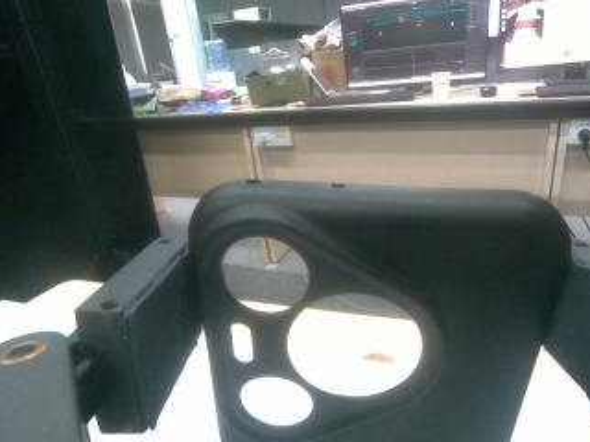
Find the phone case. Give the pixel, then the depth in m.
456,267, 0.08 m
